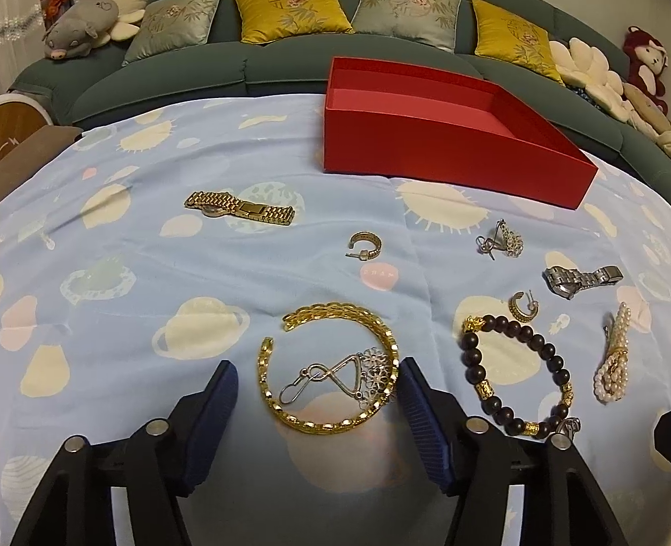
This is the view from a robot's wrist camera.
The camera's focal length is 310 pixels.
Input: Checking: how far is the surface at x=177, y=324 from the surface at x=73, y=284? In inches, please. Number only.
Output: 4
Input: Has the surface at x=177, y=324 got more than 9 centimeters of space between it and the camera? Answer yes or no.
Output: Yes
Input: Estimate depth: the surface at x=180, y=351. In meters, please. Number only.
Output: 0.12
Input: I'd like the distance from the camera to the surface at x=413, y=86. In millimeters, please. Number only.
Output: 352
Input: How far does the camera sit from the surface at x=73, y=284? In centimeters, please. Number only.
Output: 14
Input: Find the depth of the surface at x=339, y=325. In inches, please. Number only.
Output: 5
